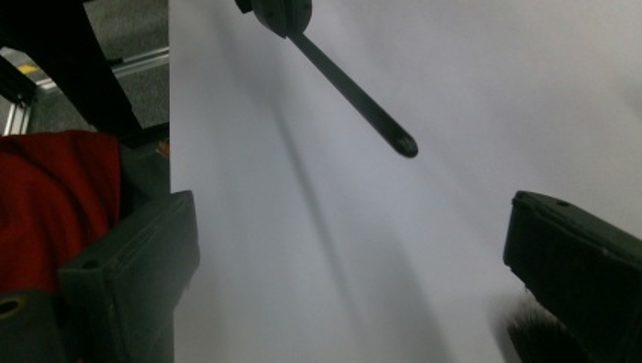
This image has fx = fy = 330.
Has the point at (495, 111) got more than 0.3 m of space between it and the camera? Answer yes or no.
no
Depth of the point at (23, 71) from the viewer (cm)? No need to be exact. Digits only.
120
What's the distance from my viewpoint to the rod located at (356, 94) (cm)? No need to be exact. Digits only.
11
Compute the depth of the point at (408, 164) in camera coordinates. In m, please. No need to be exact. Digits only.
0.19
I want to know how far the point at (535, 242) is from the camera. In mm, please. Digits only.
83
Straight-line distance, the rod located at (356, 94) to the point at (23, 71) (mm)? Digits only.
1594
